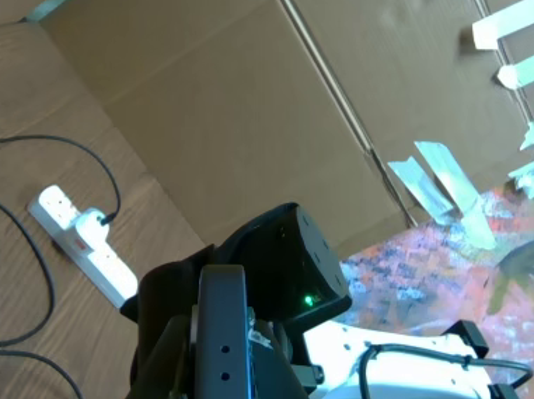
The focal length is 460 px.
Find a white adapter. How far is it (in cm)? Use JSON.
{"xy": [77, 231], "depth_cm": 61.4}
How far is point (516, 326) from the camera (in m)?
1.126
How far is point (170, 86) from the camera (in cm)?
94.9
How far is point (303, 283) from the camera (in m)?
0.244
